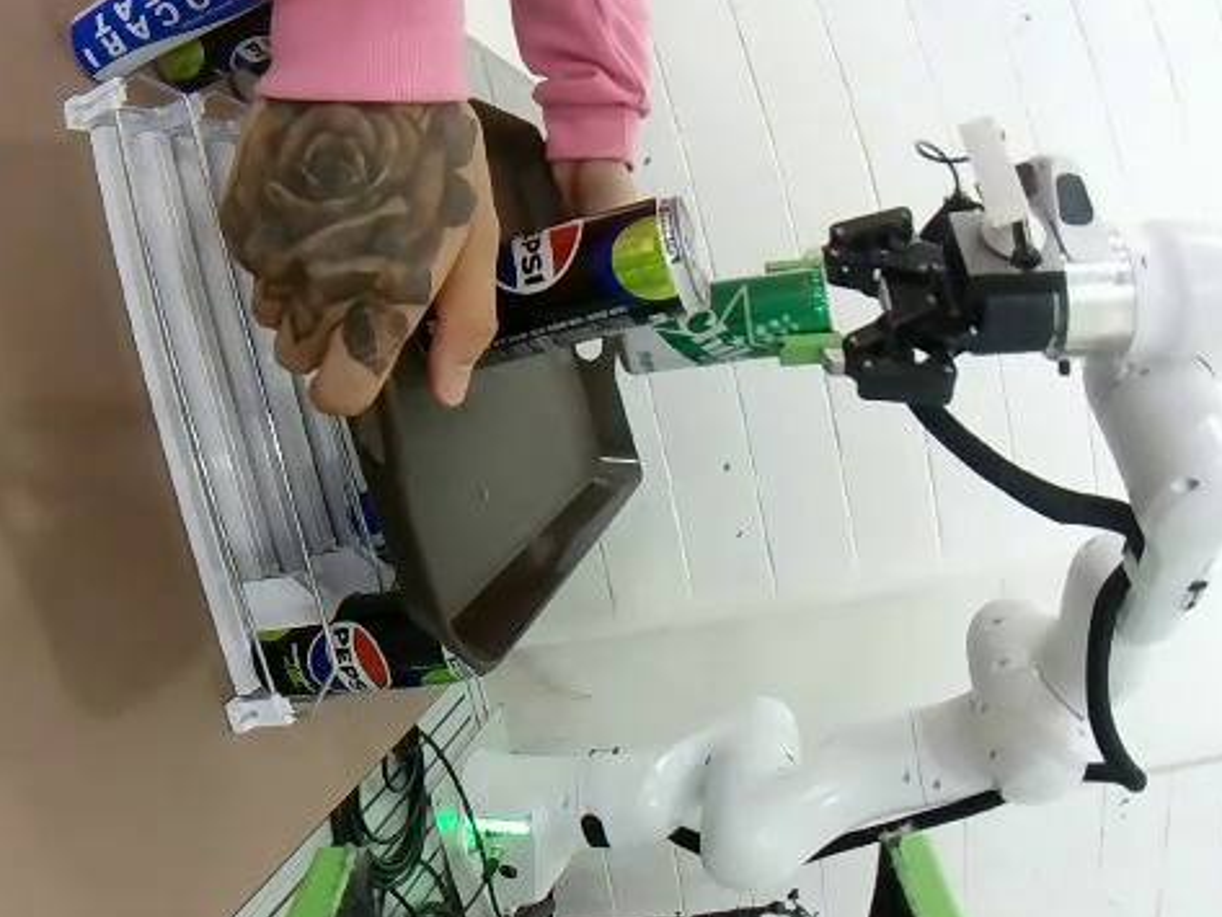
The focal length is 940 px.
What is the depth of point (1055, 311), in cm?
46.0
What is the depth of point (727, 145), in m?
1.796
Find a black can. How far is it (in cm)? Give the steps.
Position in the image: (375, 649)
Edge pixels: (360, 594), (367, 687)
Apparent size = √((367 − 360)² + (687 − 594)²) = 93 px
True size ≈ 5.1 cm
Depth = focal length × true size / apparent size = 940 × 5.1 / 93 = 51.5 cm
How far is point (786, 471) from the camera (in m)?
1.948
